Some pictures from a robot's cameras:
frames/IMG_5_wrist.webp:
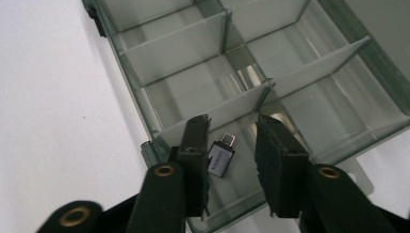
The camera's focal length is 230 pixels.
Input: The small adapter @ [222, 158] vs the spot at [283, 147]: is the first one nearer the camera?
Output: Nope
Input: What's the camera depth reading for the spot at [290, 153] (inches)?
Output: Around 2.7 inches
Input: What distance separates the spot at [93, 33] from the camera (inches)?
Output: Around 6.9 inches
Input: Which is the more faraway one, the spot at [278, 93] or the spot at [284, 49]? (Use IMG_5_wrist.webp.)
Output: The spot at [284, 49]
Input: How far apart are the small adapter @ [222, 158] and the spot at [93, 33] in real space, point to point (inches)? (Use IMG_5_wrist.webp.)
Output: Around 5.3 inches
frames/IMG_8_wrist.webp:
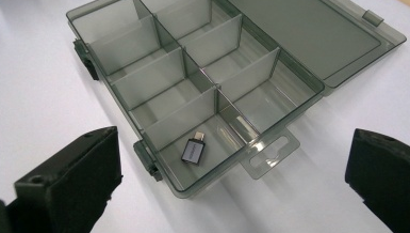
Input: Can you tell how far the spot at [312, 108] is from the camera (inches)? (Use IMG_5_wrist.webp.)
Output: Around 6.1 inches
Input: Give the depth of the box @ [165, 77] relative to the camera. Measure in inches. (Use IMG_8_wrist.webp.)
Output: Around 8.1 inches
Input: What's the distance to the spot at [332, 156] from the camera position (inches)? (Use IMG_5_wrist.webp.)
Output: Around 5.7 inches
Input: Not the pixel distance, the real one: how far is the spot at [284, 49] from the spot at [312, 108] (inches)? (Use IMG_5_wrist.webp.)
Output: Around 1.9 inches
